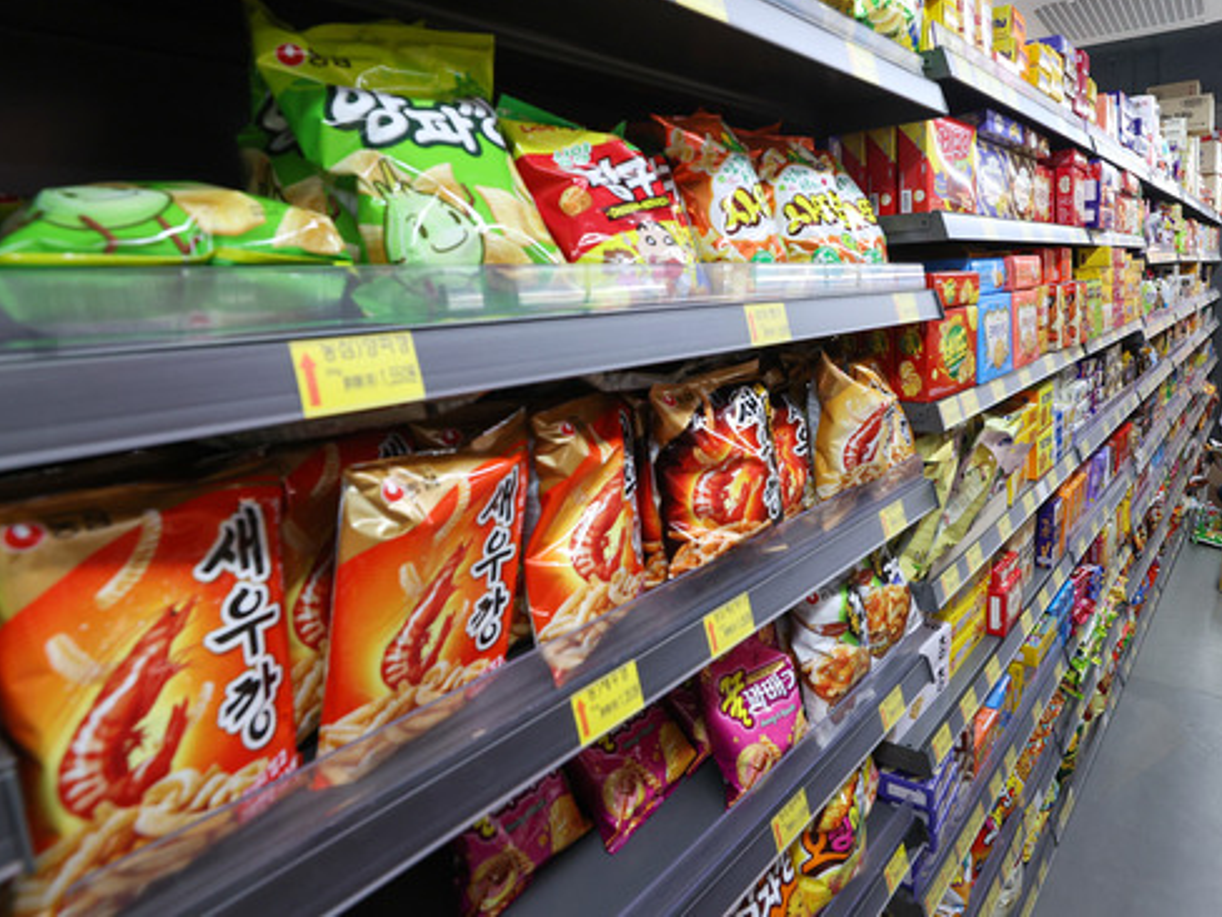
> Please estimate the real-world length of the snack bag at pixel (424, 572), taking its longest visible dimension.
I'd put the snack bag at pixel (424, 572) at 231 mm.
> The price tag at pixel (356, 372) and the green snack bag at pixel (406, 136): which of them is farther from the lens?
I think the green snack bag.
